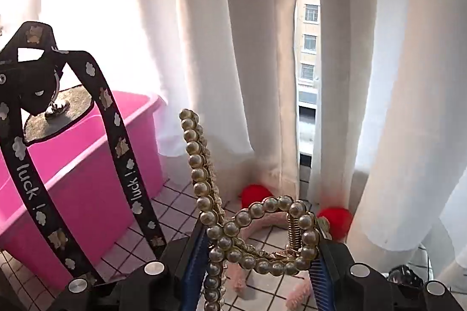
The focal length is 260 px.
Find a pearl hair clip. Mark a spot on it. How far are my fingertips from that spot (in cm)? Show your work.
Where the fingertips would meet: pixel (257, 232), depth ≈ 12.9 cm
Pearl hair clip: pixel (223, 231), depth ≈ 9.9 cm
Forward = object depth - fingertip depth = 9.9 - 12.9 = -3.0 cm
Right of the fingertips ≈ -1.3 cm
Down from the fingertips ≈ -0.9 cm
Straight-line distance = √(forward² + right² + down²) = √((-3.0)² + (-1.3)² + (-0.9)²) = 3.4 cm
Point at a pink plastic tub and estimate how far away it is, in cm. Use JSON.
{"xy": [74, 164], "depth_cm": 26.4}
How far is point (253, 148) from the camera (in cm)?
41.3
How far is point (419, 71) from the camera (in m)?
0.191
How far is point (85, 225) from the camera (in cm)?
31.6
